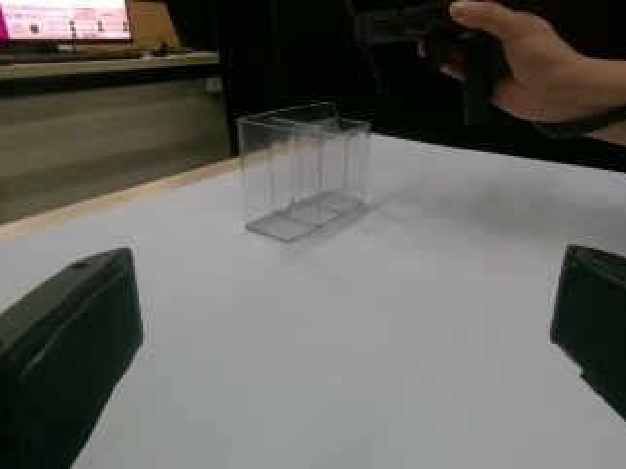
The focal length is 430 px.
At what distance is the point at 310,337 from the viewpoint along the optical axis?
0.865ft

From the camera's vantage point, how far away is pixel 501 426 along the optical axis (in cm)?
20.8

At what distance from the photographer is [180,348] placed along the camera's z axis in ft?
0.822

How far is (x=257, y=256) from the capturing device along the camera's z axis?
0.352m

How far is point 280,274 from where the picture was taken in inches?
12.91

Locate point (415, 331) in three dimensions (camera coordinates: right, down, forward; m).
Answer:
(0.065, 0.062, 0.272)

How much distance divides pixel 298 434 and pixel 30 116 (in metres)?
1.508

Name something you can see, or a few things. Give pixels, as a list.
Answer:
- lit monitor [59, 18]

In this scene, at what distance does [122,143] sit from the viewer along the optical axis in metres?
1.610

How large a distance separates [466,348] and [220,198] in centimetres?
29.9

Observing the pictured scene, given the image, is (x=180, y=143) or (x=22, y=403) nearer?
(x=22, y=403)

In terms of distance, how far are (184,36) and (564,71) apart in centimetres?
170.6

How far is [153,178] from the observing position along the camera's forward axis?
1774 millimetres

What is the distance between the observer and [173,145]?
5.949 feet

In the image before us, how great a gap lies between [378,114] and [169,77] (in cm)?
88.4

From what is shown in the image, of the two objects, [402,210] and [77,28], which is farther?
[77,28]

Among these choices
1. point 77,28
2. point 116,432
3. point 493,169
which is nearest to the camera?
point 116,432

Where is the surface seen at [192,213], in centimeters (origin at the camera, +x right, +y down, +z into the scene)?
(-12.1, -2.1, 42.3)
